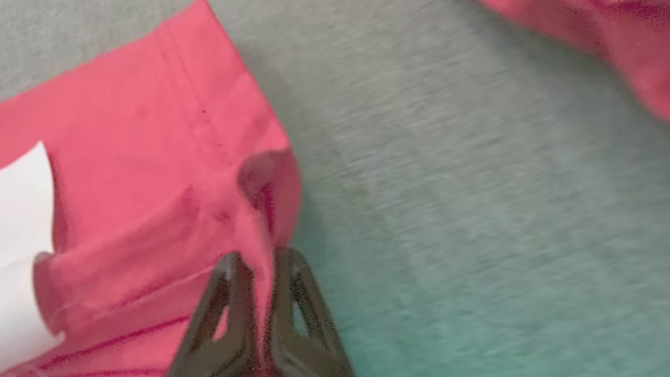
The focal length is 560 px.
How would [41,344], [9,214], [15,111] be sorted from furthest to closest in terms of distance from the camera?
[15,111], [9,214], [41,344]

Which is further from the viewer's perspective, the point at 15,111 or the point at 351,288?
the point at 15,111

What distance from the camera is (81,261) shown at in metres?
0.109

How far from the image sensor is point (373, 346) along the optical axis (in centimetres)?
11.0

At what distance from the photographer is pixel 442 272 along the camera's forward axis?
0.117m

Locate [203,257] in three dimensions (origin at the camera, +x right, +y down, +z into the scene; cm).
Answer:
(-2.7, 1.4, 11.1)

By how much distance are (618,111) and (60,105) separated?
0.447 feet

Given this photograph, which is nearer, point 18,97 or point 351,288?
point 351,288

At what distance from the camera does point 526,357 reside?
0.352 feet

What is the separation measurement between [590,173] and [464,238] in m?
0.030

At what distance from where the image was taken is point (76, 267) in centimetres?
10.8

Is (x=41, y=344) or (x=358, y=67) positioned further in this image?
(x=358, y=67)

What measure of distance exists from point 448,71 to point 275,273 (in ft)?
0.243

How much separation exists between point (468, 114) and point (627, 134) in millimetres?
33

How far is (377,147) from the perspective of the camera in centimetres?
13.4

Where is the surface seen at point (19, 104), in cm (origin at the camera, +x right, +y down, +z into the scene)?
(-8.8, -2.4, 14.8)

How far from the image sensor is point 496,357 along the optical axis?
0.108 metres

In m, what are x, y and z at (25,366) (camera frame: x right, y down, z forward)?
(-0.063, 0.036, 0.104)

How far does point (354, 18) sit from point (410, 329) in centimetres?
8.8

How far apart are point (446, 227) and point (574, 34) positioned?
0.050 metres

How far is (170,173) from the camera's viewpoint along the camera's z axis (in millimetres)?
126

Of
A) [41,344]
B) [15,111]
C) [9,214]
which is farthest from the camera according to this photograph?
[15,111]

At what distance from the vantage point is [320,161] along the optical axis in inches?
5.26
